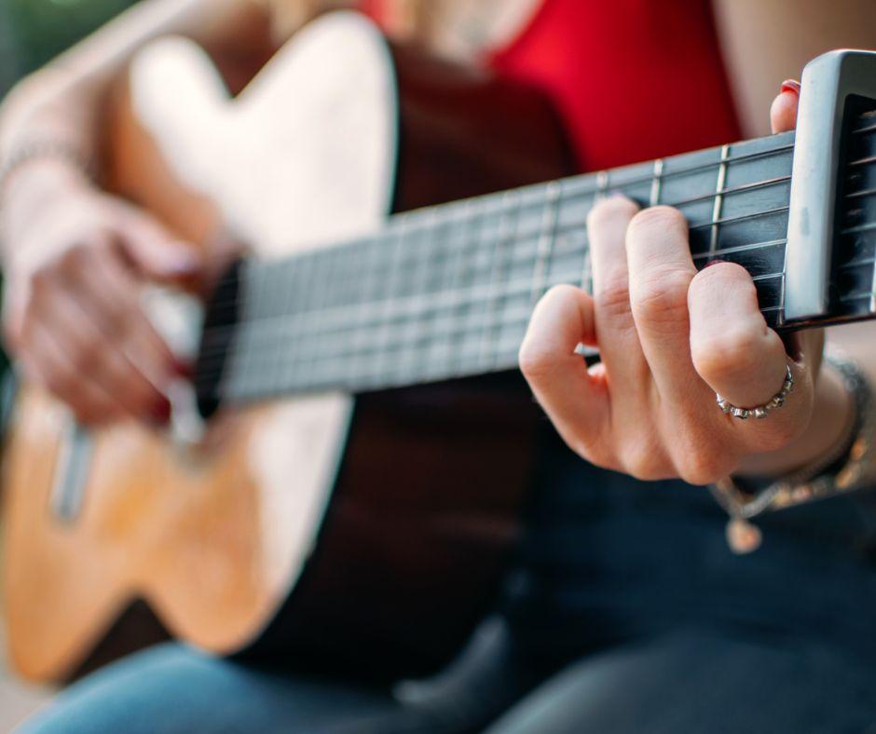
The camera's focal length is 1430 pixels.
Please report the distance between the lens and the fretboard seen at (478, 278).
The fretboard seen at (478, 278) sits 29.4 inches from the camera.

